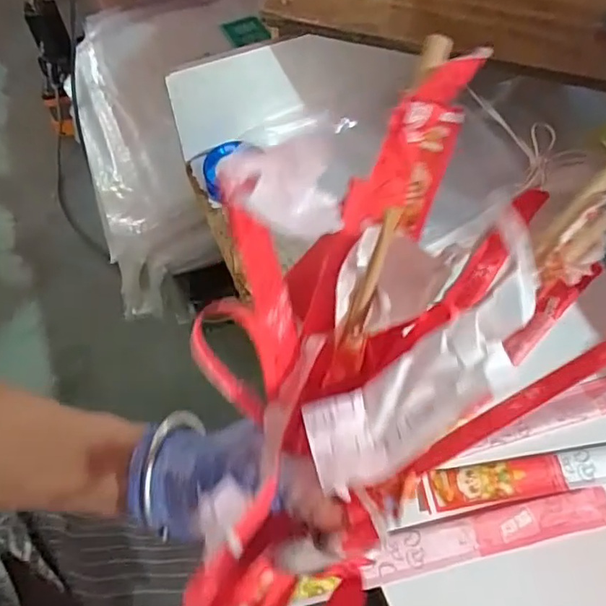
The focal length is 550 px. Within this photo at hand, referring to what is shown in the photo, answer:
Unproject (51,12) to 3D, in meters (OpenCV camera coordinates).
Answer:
(-0.564, -0.655, 1.175)

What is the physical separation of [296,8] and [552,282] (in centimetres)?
38.0

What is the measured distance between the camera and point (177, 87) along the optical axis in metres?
0.518

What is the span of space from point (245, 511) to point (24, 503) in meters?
0.167

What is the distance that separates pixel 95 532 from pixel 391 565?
0.220 meters

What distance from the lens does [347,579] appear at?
0.263 meters

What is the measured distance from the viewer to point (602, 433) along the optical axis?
0.458 metres

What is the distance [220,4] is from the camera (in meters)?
0.942

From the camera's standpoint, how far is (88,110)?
34.34 inches

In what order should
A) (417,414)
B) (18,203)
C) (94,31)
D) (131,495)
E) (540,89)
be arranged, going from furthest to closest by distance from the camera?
(18,203) > (94,31) > (540,89) > (131,495) > (417,414)

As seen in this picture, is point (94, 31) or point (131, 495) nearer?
point (131, 495)

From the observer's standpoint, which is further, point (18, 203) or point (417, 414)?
point (18, 203)

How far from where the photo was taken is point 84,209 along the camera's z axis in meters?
1.294

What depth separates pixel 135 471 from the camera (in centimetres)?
29.0

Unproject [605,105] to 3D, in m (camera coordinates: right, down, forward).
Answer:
(0.358, -0.237, 0.628)

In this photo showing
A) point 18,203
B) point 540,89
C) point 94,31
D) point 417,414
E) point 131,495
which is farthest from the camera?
point 18,203

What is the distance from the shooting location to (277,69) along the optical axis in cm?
52.7

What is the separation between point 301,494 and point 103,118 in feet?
2.484

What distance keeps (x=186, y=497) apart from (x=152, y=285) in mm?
534

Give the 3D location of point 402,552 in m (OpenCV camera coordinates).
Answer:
(0.070, 0.171, 0.415)

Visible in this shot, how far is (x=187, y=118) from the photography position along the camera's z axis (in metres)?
0.555

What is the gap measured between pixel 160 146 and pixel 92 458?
550mm

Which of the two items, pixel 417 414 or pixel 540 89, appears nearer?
pixel 417 414
